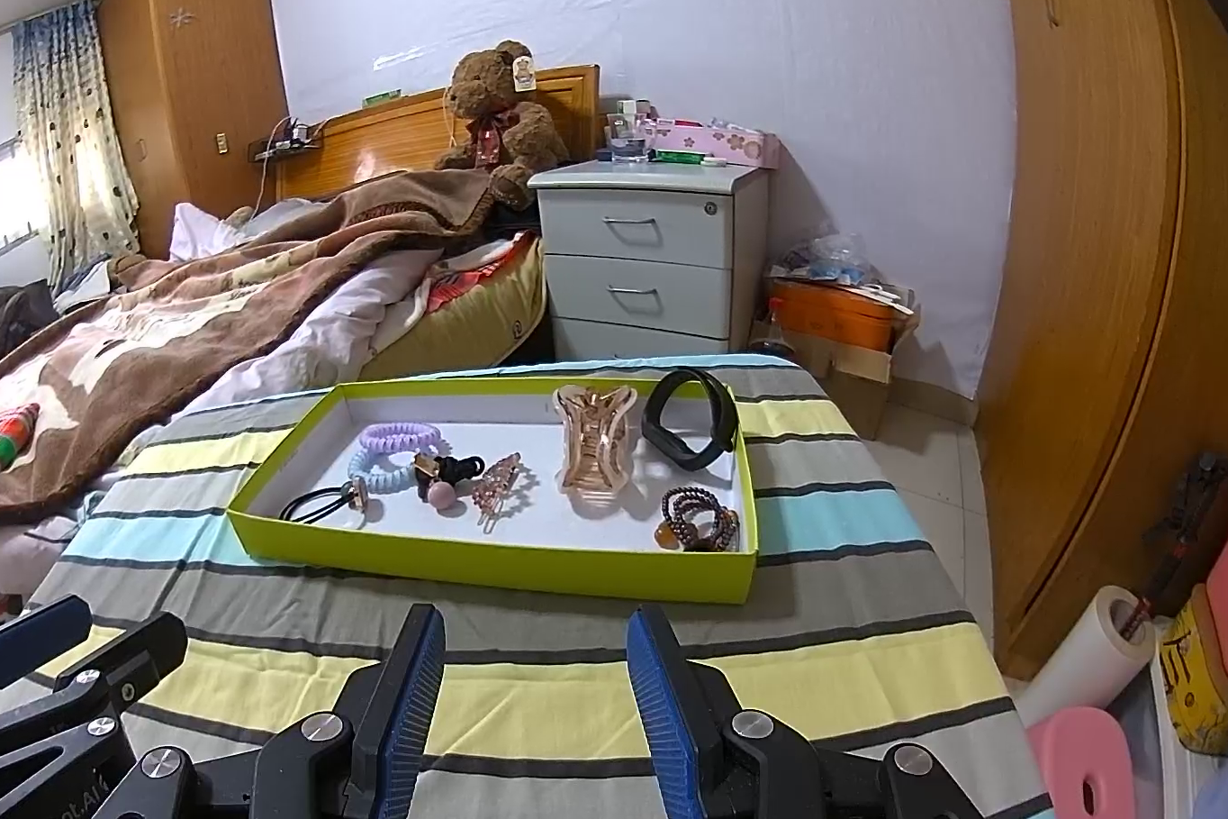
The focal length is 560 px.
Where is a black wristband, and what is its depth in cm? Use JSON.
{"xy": [723, 411], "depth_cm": 29.4}
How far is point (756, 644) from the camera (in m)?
0.22
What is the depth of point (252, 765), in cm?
7.1
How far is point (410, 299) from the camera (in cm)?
93.5
